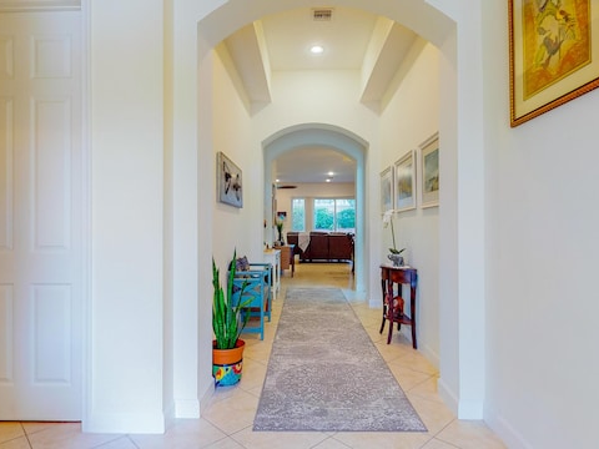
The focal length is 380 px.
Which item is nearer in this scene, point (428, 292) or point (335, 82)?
point (428, 292)

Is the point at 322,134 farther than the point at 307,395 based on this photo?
Yes

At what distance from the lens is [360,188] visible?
6.07 meters

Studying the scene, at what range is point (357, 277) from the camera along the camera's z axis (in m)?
6.14

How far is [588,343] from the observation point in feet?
4.22

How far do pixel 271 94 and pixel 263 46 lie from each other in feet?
2.91

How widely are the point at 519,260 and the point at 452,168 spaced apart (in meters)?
0.65

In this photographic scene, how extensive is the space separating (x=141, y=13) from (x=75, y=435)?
85.5 inches

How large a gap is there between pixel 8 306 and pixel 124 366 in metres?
0.78

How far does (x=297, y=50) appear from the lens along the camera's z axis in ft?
14.0

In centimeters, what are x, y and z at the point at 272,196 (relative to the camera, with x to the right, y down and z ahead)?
(-54, -57, 759)

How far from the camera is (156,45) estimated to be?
6.31 feet

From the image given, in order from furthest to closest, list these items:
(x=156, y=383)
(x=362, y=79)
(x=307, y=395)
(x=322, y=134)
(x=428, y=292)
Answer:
(x=322, y=134) → (x=362, y=79) → (x=428, y=292) → (x=307, y=395) → (x=156, y=383)

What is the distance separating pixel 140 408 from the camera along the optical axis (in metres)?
1.92

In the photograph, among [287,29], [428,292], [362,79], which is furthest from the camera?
[362,79]

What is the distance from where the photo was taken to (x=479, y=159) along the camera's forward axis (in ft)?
6.68

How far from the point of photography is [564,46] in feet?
4.51

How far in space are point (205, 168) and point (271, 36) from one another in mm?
2375

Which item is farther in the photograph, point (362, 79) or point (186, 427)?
point (362, 79)

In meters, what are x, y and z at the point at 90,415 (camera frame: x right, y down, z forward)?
(-1.07, 0.98, 1.93)

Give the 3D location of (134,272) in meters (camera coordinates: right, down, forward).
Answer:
(-0.84, 0.24, 1.91)

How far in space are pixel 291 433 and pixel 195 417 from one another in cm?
56

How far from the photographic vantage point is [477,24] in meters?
2.04
